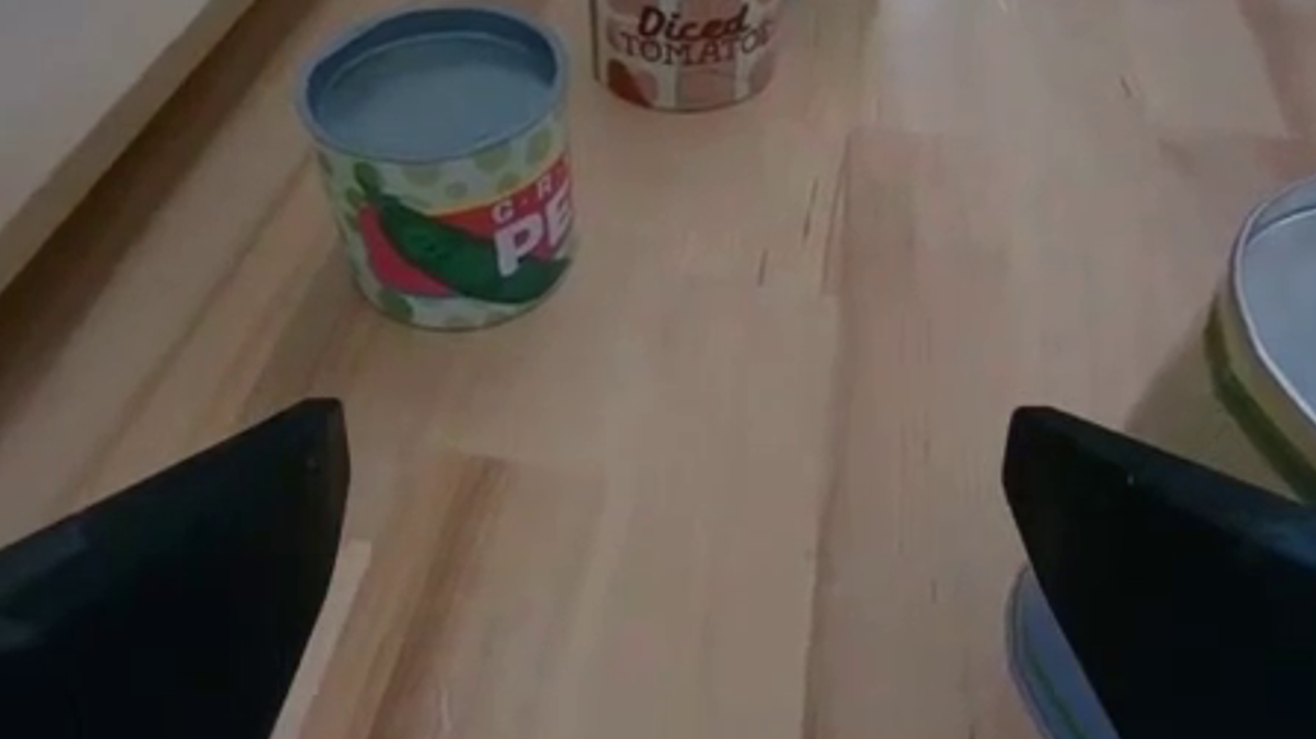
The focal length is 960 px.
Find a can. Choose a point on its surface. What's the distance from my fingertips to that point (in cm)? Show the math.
Where the fingertips would meet: at (701, 459), depth ≈ 11.0 cm
Can: at (434, 92), depth ≈ 23.6 cm
Ahead = object depth - fingertip depth = 23.6 - 11.0 = 12.6 cm
Right of the fingertips ≈ -5.5 cm
Down from the fingertips ≈ -6.9 cm
Total distance = √(ahead² + right² + down²) = √(12.6² + (-5.5)² + (-6.9)²) = 15.4 cm
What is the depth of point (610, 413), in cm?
23.1
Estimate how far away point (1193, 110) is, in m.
0.30
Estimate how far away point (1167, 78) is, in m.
0.32
